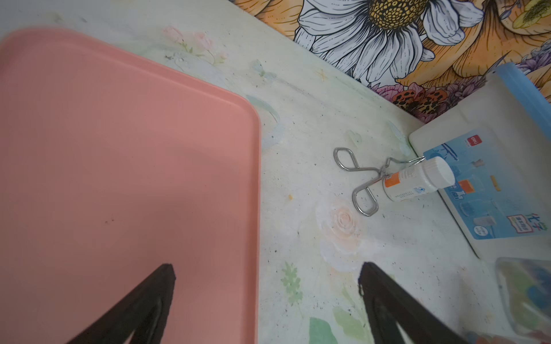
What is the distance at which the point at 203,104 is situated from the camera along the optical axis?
0.761 feet

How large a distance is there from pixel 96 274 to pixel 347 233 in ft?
0.842

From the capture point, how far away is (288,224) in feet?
0.724

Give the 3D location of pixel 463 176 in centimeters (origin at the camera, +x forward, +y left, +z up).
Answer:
(38.1, -38.4, -1.9)

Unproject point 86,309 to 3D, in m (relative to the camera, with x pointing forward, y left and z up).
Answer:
(0.127, 0.120, -0.088)

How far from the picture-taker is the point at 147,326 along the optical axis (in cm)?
7.7

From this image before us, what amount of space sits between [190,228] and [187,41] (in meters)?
0.233

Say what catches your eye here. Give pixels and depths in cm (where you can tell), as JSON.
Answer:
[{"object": "candies", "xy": [525, 293]}, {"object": "pink tray", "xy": [119, 149], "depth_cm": 17.2}]

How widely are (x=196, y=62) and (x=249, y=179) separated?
16.5cm

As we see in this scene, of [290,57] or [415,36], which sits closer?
[290,57]

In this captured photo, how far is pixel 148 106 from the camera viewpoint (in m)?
0.200

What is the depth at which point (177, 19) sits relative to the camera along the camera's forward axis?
10.62 inches

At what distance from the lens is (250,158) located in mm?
229

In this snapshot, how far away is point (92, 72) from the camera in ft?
0.617

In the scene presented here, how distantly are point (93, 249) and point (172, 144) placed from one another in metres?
0.100

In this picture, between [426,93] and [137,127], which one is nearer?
[137,127]

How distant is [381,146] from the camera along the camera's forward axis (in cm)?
39.5

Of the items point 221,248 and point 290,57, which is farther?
point 290,57
